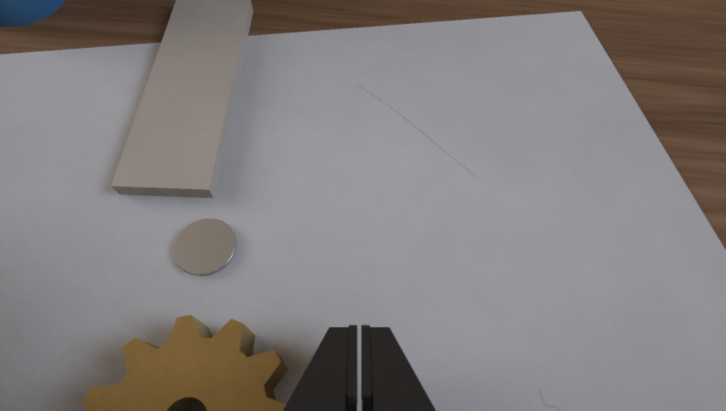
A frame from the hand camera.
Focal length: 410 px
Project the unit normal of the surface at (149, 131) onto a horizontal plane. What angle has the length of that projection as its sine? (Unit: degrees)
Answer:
0°
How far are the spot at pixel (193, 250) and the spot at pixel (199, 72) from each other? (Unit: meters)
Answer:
0.080 metres
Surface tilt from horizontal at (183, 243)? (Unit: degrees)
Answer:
0°
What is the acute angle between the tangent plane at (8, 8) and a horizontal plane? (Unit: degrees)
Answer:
90°
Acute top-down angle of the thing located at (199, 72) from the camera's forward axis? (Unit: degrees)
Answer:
4°
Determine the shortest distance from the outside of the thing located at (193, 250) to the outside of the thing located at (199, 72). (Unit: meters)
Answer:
0.009 metres
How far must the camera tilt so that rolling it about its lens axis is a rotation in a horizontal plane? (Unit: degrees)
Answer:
28°
